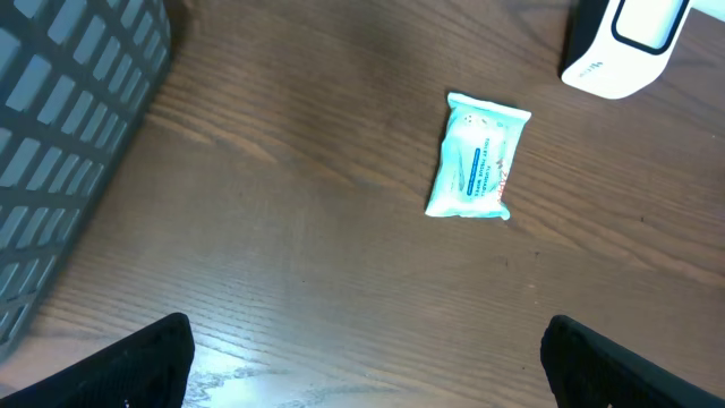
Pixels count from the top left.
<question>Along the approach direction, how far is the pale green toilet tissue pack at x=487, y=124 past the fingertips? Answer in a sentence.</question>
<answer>The approach depth from the fingertips to the pale green toilet tissue pack at x=487, y=124 is about 29.4 centimeters.</answer>
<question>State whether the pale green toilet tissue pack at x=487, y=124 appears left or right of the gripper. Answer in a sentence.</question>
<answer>For alignment with the pale green toilet tissue pack at x=487, y=124, the direction of travel is right.</answer>
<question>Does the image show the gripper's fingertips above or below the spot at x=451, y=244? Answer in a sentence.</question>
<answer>In the image, the gripper's fingertips are below the spot at x=451, y=244.</answer>
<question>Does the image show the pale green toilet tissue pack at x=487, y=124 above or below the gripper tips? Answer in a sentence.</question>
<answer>In the image, the pale green toilet tissue pack at x=487, y=124 is above the gripper tips.</answer>
